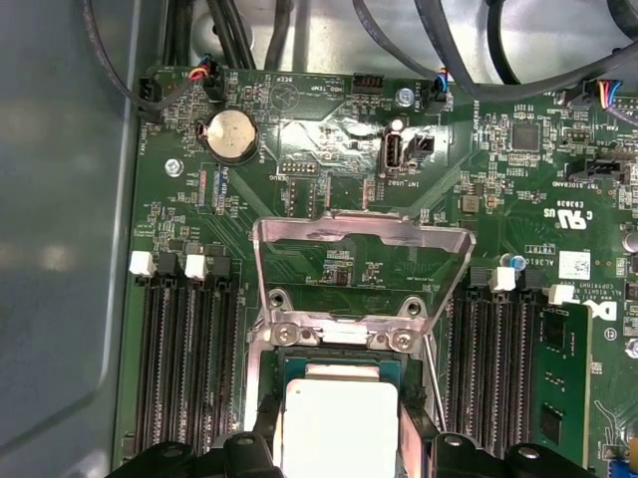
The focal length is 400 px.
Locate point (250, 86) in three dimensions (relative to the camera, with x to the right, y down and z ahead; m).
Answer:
(-0.028, -0.067, 0.166)

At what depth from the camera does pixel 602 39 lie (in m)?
0.182

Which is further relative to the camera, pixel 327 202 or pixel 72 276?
pixel 327 202

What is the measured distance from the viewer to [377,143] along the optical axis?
0.166m

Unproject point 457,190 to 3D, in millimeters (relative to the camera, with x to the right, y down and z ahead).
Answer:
(58, -22, 165)

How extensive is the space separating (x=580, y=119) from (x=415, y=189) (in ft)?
0.254

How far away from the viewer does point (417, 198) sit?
0.165 meters

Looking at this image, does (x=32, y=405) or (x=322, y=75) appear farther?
(x=322, y=75)

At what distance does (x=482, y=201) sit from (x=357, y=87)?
7.1 centimetres

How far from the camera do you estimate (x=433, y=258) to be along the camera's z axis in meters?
0.164

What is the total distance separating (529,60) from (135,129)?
0.179 m

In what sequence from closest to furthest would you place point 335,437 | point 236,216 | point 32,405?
point 32,405, point 335,437, point 236,216

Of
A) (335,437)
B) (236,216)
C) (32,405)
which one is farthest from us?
(236,216)

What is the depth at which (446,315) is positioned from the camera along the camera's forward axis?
16.2 centimetres

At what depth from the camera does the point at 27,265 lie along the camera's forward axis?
0.110m

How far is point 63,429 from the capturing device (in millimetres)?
131

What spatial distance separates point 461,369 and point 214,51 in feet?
0.584

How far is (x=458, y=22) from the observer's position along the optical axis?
0.182 metres

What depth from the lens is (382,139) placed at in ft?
0.537

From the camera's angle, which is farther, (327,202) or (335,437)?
(327,202)

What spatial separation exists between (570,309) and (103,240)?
0.172 m

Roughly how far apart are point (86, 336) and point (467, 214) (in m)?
0.154

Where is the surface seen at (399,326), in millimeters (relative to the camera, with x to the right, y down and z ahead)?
(32, 32, 156)
